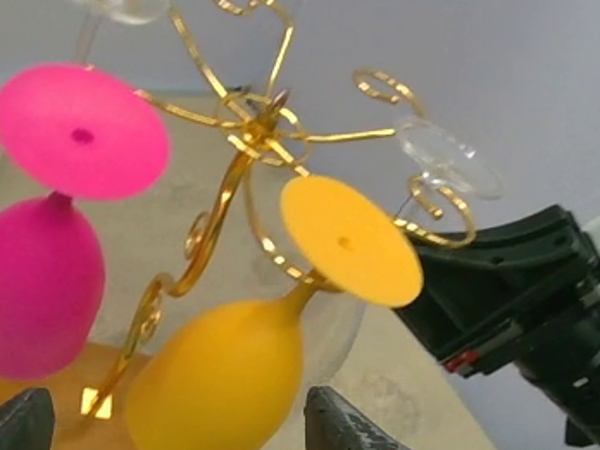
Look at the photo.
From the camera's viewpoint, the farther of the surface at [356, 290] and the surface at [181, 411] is the surface at [181, 411].
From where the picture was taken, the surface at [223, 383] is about 12.7 inches away.
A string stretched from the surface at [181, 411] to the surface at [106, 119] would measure 5.9 inches.
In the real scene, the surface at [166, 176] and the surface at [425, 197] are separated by 19.5 inches, point to point.
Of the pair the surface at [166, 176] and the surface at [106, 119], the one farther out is the surface at [166, 176].
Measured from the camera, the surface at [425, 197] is 14.6 inches away.
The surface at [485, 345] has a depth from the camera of 15.1 inches.
